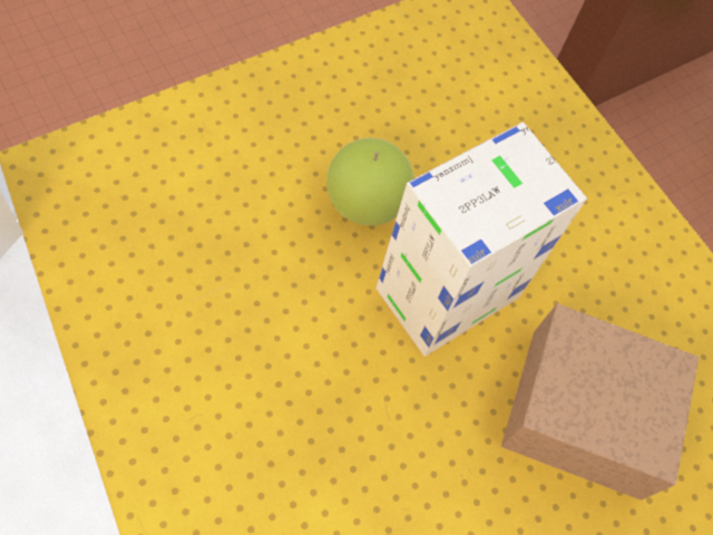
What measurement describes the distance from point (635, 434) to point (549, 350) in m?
0.08

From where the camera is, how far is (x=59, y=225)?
0.64 metres

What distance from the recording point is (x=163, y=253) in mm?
636

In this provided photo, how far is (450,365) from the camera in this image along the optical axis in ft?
2.03

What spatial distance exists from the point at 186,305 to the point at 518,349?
25.3 cm

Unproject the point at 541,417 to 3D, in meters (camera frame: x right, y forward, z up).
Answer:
(0.124, 0.547, -0.100)

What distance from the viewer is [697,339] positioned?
64.9cm

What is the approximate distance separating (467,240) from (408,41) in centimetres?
32.6

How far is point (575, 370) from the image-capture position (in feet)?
1.85

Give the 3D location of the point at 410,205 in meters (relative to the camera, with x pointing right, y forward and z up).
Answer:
(0.034, 0.511, 0.038)

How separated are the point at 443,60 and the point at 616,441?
37.6 cm

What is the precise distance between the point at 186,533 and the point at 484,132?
0.40 m

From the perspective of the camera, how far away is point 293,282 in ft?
2.09

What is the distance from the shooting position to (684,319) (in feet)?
2.15

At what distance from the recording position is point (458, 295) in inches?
20.54

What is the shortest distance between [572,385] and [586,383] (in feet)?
0.04

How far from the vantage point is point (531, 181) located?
0.51 m

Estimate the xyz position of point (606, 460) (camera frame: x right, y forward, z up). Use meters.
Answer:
(0.167, 0.544, -0.129)
